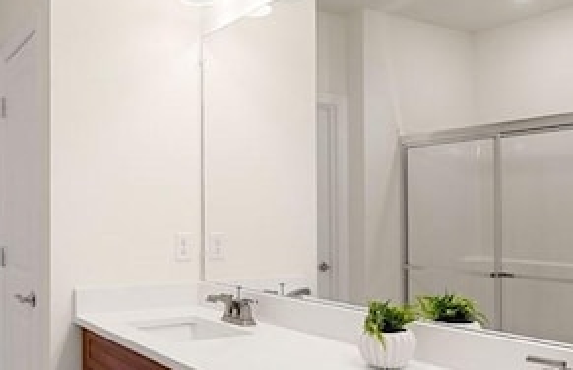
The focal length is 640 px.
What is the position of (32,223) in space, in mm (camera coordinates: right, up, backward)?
(-1075, -161, -2588)

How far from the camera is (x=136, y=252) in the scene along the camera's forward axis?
2497mm

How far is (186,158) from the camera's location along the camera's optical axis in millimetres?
2652

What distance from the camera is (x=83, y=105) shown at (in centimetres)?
239

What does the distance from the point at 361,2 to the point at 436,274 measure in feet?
2.83

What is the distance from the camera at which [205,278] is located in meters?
2.65

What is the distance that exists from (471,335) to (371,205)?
1.77ft

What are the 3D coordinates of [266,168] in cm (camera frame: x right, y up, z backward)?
(-8, 6, -245)

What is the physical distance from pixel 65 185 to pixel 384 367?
1376 mm

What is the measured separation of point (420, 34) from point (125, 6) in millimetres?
1236

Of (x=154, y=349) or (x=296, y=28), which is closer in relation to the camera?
(x=154, y=349)

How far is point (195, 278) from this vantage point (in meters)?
2.65

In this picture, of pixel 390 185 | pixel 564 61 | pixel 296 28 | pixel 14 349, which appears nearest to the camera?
pixel 564 61

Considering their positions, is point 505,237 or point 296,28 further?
point 296,28

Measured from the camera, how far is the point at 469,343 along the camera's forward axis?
1.59m

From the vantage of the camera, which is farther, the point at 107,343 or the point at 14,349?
the point at 14,349

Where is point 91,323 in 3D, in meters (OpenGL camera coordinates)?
(-0.69, -0.49, -2.18)

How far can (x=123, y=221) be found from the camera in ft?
8.10

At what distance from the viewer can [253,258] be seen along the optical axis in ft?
8.04

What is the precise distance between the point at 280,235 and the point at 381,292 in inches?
21.5

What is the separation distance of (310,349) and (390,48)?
916 millimetres

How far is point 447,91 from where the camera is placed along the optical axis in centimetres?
177

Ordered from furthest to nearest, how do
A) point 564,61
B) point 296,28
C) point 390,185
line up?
point 296,28
point 390,185
point 564,61
